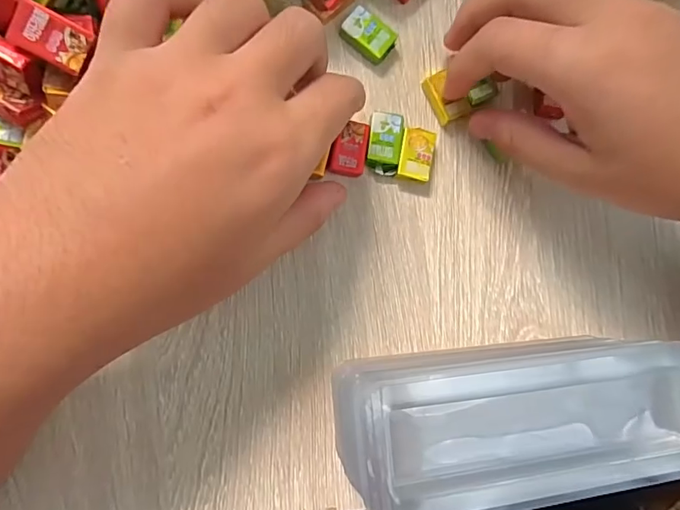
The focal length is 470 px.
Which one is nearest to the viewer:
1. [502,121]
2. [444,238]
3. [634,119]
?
[634,119]

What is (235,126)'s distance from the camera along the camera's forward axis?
0.147m

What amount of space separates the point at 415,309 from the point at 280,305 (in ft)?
0.222

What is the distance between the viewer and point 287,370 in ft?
0.733

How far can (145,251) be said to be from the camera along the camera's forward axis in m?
0.137

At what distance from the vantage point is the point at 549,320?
243mm

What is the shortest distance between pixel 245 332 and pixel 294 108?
11.2 centimetres

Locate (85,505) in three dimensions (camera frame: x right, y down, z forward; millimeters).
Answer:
(-113, 111, 207)

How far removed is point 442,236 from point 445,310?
0.038m

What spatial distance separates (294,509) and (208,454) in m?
0.048

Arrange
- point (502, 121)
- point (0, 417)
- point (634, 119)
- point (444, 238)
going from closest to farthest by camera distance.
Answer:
point (0, 417), point (634, 119), point (502, 121), point (444, 238)

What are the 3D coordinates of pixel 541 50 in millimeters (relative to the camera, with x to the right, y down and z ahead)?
(78, -79, 179)

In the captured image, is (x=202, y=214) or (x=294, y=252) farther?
(x=294, y=252)

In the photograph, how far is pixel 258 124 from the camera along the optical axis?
0.149 metres

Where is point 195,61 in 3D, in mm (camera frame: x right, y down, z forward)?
(-47, -63, 151)

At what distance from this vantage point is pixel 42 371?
13.2cm

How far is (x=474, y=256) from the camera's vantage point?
0.240 meters

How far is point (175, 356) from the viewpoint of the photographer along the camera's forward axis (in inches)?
8.55

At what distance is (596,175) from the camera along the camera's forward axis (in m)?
0.191

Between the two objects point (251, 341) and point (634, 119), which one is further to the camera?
point (251, 341)

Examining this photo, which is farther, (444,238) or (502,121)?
(444,238)

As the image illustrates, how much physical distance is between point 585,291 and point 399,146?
0.126 meters

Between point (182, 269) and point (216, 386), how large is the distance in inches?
3.74
